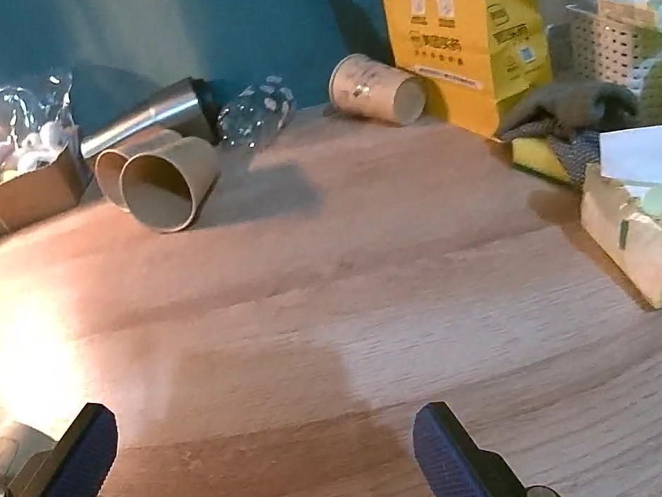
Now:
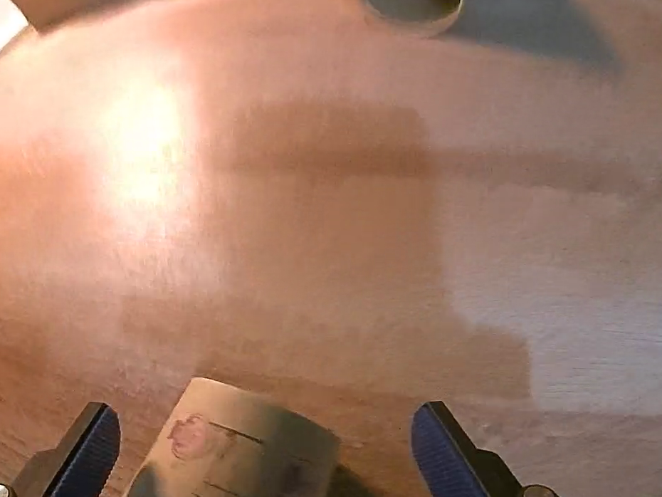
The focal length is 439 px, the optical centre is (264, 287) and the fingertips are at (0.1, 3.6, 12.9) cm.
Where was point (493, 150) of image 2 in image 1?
[203, 294]
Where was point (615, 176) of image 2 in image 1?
[297, 278]
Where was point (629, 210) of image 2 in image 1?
[306, 295]
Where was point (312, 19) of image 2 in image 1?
[111, 238]
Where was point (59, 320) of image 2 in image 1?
out of view
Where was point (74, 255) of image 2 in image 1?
out of view
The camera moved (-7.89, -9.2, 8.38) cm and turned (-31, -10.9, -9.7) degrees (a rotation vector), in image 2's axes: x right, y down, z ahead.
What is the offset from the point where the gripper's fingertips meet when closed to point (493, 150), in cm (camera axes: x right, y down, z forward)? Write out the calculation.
Match in image 1: (203, 294)
Lens distortion: too large to triangulate
Estimated depth ≈ 18.2 cm
Right of the camera ≈ 11.0 cm
Down from the camera ≈ -6.5 cm
From the fingertips = (right, down, depth) - fingertips = (11.0, -6.5, 18.2) - (0.1, 3.6, 12.9) = (10.9, -10.1, 5.3) cm
Would the fingertips close on that exact spot? no
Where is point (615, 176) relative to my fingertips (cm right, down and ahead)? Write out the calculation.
Match in image 1: (297, 278)
Lens distortion: too large to triangulate
Estimated depth ≈ 15.6 cm
Right of the camera ≈ 16.9 cm
Down from the camera ≈ -5.3 cm
From the fingertips = (right, down, depth) - fingertips = (16.9, -5.3, 15.6) - (0.1, 3.6, 12.9) = (16.8, -8.9, 2.7) cm
Would the fingertips close on that exact spot? no
